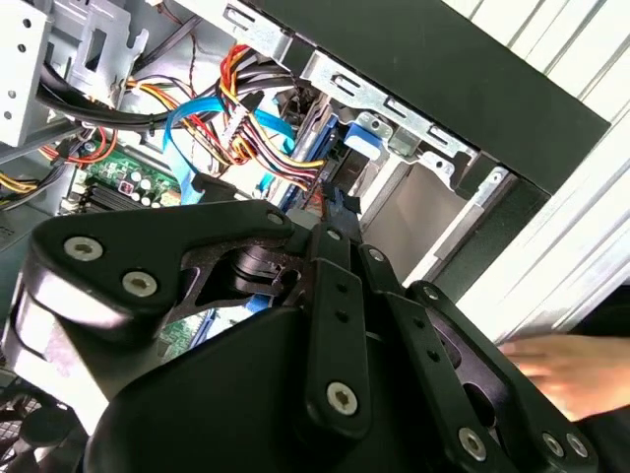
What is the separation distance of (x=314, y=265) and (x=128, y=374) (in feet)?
0.157

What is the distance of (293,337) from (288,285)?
1.39 inches

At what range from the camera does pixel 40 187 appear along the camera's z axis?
12.78 inches

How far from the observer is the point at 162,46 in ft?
0.963

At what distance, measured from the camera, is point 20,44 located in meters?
0.158

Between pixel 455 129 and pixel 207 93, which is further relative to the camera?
pixel 207 93

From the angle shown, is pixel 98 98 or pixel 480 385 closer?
pixel 480 385

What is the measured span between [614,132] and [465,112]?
0.269 metres

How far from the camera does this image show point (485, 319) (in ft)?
1.393

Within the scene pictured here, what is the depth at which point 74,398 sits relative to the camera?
0.221 feet

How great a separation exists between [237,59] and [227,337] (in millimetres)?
159

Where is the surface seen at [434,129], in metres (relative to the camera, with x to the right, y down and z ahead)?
(0.052, -0.045, 0.166)

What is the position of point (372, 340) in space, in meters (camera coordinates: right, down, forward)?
(0.014, 0.025, 0.092)

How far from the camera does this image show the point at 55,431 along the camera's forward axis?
338mm

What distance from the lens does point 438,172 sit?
0.188 metres

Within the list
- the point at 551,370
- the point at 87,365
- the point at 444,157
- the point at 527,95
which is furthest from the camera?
the point at 551,370

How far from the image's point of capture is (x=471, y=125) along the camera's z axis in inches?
6.34

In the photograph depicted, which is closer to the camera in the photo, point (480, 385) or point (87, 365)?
point (87, 365)

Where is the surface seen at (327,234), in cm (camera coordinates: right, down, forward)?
(0.4, 0.0, 12.2)

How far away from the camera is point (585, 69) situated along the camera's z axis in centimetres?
31.5

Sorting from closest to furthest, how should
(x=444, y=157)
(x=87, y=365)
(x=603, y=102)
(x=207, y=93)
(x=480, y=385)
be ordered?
(x=87, y=365) → (x=480, y=385) → (x=444, y=157) → (x=207, y=93) → (x=603, y=102)

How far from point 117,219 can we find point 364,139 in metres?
0.122

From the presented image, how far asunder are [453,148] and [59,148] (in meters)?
0.276
